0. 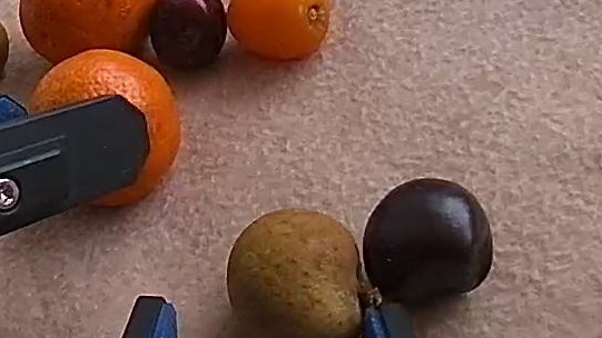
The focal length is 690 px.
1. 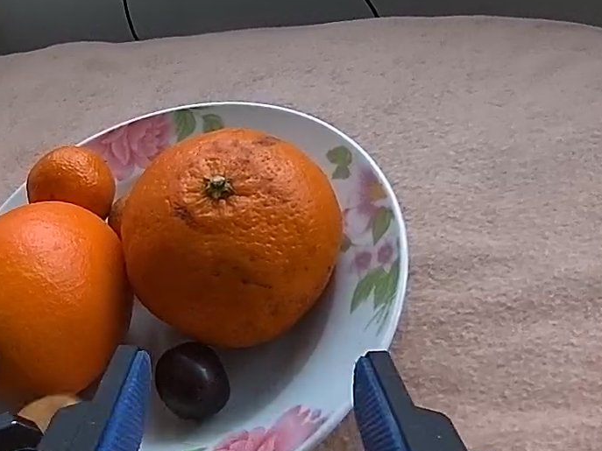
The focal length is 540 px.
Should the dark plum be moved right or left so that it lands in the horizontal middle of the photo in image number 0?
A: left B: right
A
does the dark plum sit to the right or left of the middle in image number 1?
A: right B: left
B
